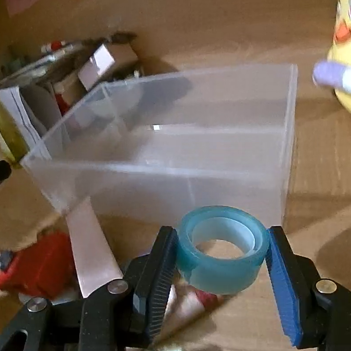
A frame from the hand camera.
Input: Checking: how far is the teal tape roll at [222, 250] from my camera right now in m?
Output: Roughly 0.205m
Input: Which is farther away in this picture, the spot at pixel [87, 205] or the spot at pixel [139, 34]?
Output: The spot at pixel [139, 34]
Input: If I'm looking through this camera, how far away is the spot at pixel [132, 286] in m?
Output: Roughly 0.081m
